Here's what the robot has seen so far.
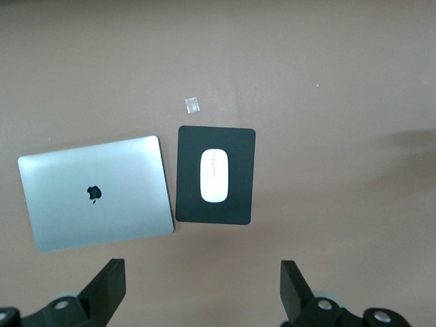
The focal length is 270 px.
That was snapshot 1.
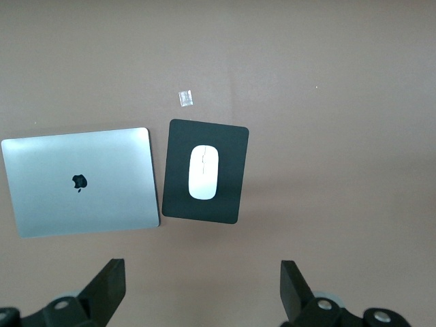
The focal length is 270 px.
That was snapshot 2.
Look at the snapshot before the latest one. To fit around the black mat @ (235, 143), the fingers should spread 161mm.
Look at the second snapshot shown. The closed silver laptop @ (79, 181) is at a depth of 545mm.
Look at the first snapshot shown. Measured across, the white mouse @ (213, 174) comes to 58mm.
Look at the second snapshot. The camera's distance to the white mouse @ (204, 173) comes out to 550mm.
